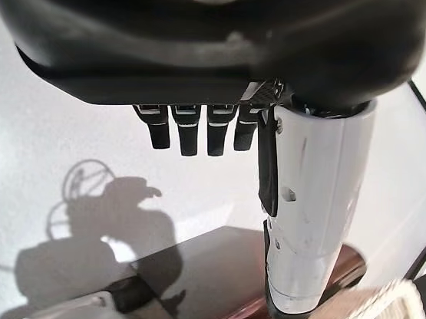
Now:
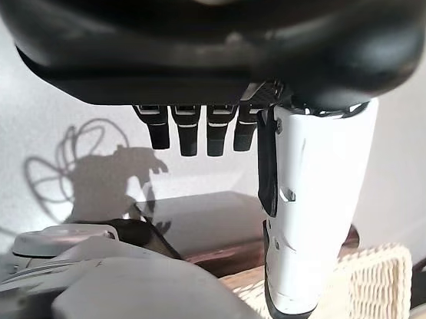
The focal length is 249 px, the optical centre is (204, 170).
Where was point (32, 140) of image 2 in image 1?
[11, 223]
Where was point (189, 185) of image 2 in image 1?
[183, 229]
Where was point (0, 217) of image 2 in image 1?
out of view
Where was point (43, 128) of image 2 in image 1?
[21, 207]
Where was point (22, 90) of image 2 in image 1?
out of view
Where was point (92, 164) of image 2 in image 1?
[79, 232]
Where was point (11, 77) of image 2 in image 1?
out of view
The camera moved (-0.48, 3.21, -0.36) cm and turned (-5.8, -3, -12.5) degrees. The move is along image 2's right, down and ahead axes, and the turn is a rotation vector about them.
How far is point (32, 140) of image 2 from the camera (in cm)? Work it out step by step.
Same point in image 1: (11, 223)
Lens distortion: small
Corrected for the turn = (11, 223) rotated by (5.8, 3, 12.5) degrees = (29, 156)
Disparity in y = 156 - 140 = 16 px
Pixels from centre = 156 - 170 = -14 px
Depth = (focal length * move down - pixels from centre * move ahead) / disparity = (249 * 3.21 - (-14) * (-0.36)) / 16 = (799.29 - 5.04) / 16 = 794.25 / 16 = 49.6 cm
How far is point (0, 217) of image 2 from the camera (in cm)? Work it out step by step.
Same point in image 1: out of view, so can't triangulate
Estimated depth ≈ 47.3 cm
